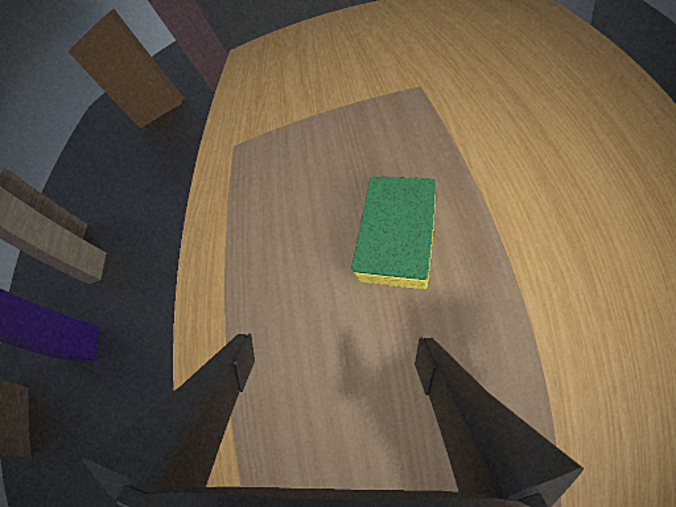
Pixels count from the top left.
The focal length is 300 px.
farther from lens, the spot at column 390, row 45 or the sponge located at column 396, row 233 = spot at column 390, row 45
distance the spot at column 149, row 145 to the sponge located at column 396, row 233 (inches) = 89
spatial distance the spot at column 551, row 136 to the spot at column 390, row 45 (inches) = 13
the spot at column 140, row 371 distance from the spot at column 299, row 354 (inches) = 48
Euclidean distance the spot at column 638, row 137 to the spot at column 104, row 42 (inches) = 104
